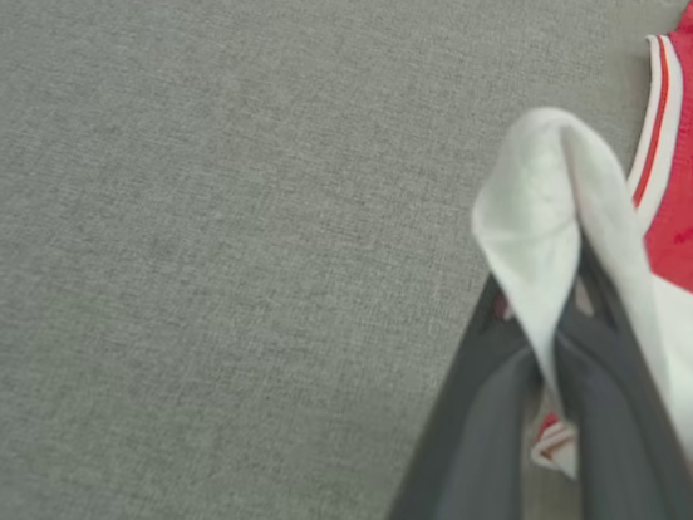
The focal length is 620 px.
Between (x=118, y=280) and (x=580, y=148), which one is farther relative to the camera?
(x=118, y=280)

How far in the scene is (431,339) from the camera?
19.4 cm

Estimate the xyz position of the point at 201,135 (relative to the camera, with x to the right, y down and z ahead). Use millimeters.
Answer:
(-50, -45, 235)

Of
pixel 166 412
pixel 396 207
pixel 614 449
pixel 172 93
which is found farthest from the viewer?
pixel 172 93

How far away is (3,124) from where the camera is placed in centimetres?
23.8

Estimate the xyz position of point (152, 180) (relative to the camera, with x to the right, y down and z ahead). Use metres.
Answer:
(-0.062, -0.027, 0.225)

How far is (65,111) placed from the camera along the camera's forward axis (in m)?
0.241

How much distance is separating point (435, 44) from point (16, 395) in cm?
19.1

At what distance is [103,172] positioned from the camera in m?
0.227

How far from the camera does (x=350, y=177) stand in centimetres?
22.4

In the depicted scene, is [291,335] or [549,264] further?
[291,335]

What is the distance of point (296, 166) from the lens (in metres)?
0.227

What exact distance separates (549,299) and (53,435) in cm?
15.3

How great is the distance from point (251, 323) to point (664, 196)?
15.4 centimetres

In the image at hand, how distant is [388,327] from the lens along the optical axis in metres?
0.196

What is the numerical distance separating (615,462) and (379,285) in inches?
5.64

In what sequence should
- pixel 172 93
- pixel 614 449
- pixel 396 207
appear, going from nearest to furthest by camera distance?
pixel 614 449, pixel 396 207, pixel 172 93

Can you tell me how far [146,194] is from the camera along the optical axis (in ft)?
0.730

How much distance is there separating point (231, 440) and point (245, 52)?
152 mm

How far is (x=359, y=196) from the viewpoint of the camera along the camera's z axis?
0.220m

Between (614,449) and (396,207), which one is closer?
(614,449)

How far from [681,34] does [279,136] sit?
200 millimetres

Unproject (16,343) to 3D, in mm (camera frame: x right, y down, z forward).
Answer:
(-88, 22, 199)
